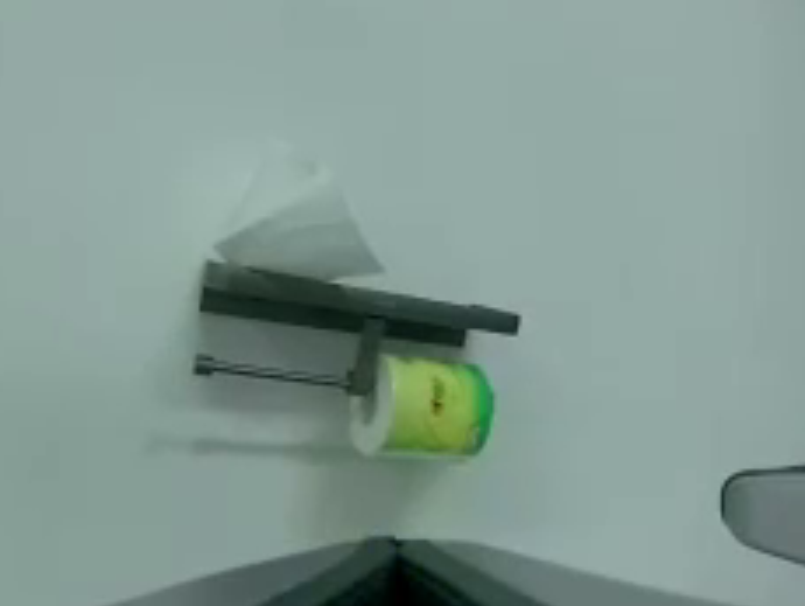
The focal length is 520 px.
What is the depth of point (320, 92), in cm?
50.0
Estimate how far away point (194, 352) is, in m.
0.477
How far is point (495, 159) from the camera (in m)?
0.572
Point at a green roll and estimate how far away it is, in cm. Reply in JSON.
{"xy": [428, 411], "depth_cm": 44.3}
